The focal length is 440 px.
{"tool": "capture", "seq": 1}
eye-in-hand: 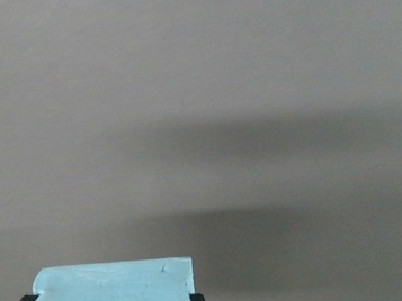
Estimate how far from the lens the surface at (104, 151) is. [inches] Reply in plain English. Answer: It's roughly 12.2 inches from the lens.
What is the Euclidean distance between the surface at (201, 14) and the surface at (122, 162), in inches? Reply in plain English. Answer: Straight line: 4.5 inches.
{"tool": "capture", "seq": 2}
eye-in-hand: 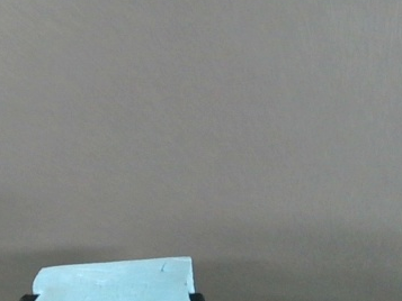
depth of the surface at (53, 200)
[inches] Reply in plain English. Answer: About 9.5 inches from the camera.
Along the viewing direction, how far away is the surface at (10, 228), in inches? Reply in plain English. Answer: Close to 9.4 inches.
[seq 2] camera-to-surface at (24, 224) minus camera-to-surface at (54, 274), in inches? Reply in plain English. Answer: Close to 3.0 inches.
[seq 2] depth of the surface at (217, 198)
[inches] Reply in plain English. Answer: The surface at (217, 198) sits about 10.1 inches away.
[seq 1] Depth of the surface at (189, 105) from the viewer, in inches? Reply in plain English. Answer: It's roughly 12.1 inches from the lens.
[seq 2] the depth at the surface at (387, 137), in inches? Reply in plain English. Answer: Somewhere near 10.4 inches.
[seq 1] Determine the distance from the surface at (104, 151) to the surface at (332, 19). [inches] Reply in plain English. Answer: Roughly 7.0 inches.
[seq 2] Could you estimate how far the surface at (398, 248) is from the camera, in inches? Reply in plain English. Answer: Looks like 10.6 inches.
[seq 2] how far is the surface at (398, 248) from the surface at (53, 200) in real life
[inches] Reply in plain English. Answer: 8.0 inches or so.
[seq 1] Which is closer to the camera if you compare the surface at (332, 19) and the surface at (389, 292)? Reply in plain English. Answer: That would be the surface at (332, 19).
